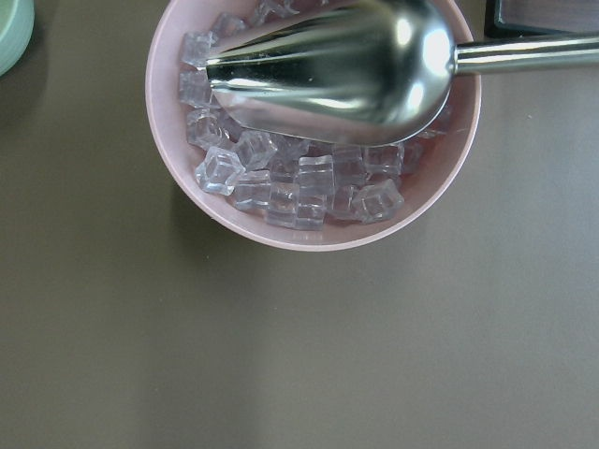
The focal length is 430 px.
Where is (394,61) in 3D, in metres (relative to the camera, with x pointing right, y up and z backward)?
(0.052, 0.090, -0.240)

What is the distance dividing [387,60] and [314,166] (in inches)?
3.27

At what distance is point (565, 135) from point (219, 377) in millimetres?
342

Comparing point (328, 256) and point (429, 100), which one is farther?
point (328, 256)

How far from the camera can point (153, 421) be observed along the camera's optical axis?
1.082 ft

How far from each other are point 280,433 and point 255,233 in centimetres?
17.3

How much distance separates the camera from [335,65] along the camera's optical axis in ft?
0.816

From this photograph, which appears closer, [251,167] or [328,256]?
[251,167]

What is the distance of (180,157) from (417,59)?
0.151 meters

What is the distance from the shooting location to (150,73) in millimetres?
257

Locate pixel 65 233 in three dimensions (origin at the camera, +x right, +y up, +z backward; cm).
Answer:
(-18.5, -0.8, -34.1)

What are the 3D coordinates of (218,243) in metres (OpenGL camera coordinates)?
(-0.065, -0.016, -0.343)

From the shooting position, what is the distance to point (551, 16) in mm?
358

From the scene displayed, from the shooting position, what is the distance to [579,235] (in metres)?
0.350

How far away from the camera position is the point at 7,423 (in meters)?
0.327

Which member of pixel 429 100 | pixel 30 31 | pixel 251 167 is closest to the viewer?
pixel 429 100

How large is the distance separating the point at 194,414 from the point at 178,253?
0.409 ft

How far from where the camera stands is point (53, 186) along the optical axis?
34.4 centimetres

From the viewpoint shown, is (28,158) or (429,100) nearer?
(429,100)

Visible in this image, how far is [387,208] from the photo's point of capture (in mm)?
284

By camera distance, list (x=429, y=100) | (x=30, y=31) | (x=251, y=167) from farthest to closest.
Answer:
1. (x=30, y=31)
2. (x=251, y=167)
3. (x=429, y=100)

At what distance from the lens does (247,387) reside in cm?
33.4

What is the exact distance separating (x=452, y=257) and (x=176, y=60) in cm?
25.1
